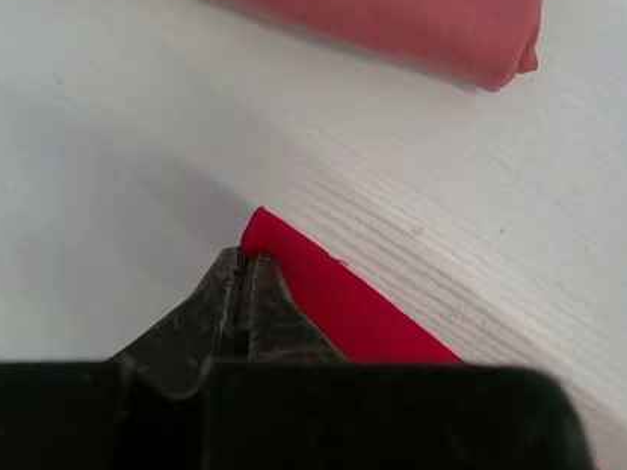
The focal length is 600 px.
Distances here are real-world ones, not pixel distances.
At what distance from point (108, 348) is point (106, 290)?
2.1cm

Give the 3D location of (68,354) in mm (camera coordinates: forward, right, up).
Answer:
(217, -91, -44)

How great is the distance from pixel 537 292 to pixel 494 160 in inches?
2.04

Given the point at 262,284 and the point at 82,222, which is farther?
the point at 82,222

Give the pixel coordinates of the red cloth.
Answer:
[366, 318]

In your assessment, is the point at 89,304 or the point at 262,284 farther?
the point at 89,304

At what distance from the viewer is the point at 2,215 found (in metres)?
0.212

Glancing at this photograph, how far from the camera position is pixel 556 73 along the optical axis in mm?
227

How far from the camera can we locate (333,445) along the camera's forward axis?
0.033 m

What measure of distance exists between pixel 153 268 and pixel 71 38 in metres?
0.091

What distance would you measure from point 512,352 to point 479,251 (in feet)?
0.131

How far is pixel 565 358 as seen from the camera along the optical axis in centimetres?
23.2

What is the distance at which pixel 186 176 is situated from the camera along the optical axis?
21.7 centimetres

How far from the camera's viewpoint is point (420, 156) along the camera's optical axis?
8.82 inches

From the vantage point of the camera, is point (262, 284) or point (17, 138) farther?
point (17, 138)

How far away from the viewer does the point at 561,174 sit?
0.750ft

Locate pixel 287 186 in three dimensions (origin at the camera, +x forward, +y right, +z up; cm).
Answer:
(22.0, -1.0, 1.8)

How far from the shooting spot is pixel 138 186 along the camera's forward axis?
0.709 feet
